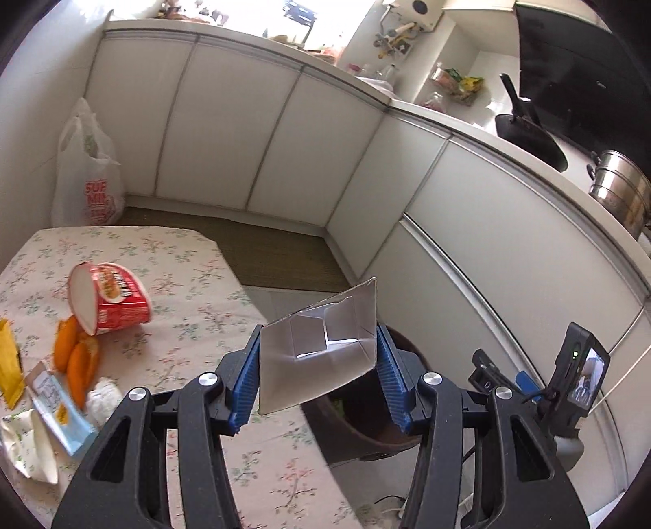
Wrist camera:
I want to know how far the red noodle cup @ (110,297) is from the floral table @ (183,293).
Just about 6.1 in.
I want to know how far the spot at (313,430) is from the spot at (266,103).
Just about 37.6 in.
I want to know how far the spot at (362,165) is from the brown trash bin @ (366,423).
Just about 38.0 in.
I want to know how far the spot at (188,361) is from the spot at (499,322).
Just about 24.8 in.
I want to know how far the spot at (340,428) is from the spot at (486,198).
Just about 24.4 in.
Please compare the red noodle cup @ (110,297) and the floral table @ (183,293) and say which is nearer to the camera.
The red noodle cup, it seems.
